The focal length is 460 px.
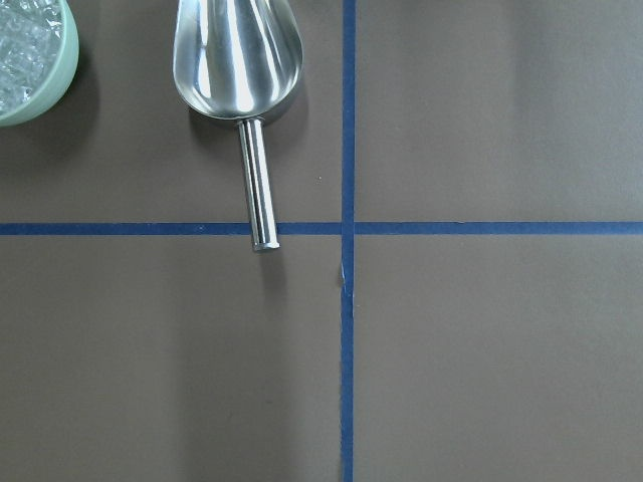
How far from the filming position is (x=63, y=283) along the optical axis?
0.379 meters

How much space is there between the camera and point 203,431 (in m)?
0.372

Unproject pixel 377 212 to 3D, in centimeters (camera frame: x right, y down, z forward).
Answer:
(4.4, -2.2, 37.3)

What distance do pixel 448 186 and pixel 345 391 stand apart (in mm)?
183

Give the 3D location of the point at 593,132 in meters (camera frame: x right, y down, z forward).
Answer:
(0.216, -0.086, 0.370)

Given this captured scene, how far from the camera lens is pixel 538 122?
372mm

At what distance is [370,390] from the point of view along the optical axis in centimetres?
36.9

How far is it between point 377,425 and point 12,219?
341 mm

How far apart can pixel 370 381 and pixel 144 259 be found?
20.7 centimetres

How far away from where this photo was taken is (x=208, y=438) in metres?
0.372

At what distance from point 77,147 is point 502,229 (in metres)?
0.352

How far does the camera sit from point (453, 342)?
36.8 cm

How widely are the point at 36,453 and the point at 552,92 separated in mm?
508

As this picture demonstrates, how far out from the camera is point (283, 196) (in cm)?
37.6

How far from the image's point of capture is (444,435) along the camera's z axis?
1.200ft

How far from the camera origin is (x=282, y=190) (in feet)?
1.234

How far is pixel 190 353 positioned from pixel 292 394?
0.290 ft

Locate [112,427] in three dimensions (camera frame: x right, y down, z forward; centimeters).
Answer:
(-17.0, 15.2, 37.4)
